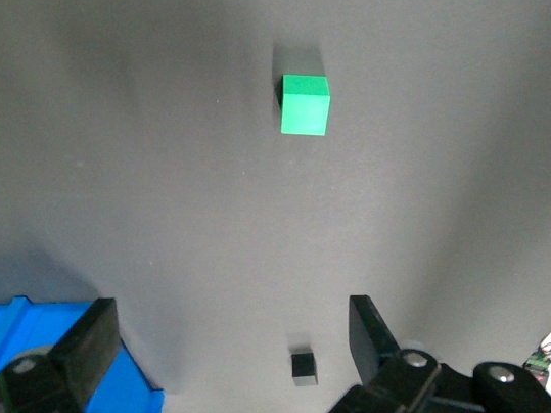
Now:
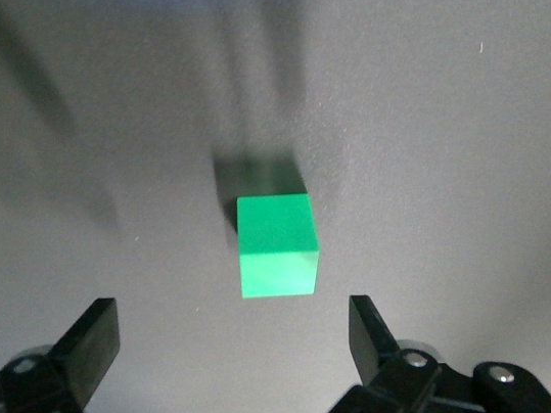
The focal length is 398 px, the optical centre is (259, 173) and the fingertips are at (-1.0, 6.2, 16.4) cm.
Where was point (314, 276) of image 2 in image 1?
[326, 118]
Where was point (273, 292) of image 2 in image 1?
[300, 131]
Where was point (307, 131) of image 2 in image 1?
[330, 31]
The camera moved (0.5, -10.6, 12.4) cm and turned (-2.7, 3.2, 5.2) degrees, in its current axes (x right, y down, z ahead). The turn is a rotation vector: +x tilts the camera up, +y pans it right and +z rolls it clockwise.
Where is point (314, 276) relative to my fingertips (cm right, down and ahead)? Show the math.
In image 1: (326, 118)
Lens distortion: small
Corrected for the turn = (326, 118) rotated by (2.7, -3.2, -5.2) degrees = (298, 94)
Shift in y = 94 - 276 = -182 px
Pixels from centre = 94 - 173 = -79 px
Depth = (focal length * move down - pixels from centre * move ahead) / shift = (398 * (-10.6) - (-79) * 12.4) / (-182) = (-4218.8 - (-979.6)) / (-182) = -3239.2 / (-182) = 17.8 cm
Right of the camera = (x - centre x) * depth / focal length = (314 - 259) * 17.8 / 398 = 2.5 cm
Down from the camera = (y - centre y) * depth / focal length = (276 - 173) * 17.8 / 398 = 4.6 cm
From the fingertips = (right, down, depth) - fingertips = (2.5, 4.6, 17.8) - (-1.0, 6.2, 16.4) = (3.5, -1.6, 1.4) cm
If I closed now, would that point be between the fingertips? no
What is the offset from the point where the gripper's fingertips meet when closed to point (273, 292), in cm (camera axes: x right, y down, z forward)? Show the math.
In image 1: (300, 131)
Lens distortion: small
Corrected for the turn = (300, 131) rotated by (2.7, -3.2, -5.2) degrees = (273, 110)
Shift in y = 110 - 292 = -182 px
Pixels from centre = 110 - 173 = -63 px
Depth = (focal length * move down - pixels from centre * move ahead) / shift = (398 * (-10.6) - (-63) * 12.4) / (-182) = (-4218.8 - (-781.2)) / (-182) = -3437.6 / (-182) = 18.9 cm
Right of the camera = (x - centre x) * depth / focal length = (273 - 259) * 18.9 / 398 = 0.7 cm
Down from the camera = (y - centre y) * depth / focal length = (292 - 173) * 18.9 / 398 = 5.7 cm
From the fingertips = (right, down, depth) - fingertips = (0.7, 5.7, 18.9) - (-1.0, 6.2, 16.4) = (1.7, -0.5, 2.5) cm
If I closed now, would that point be between the fingertips? no
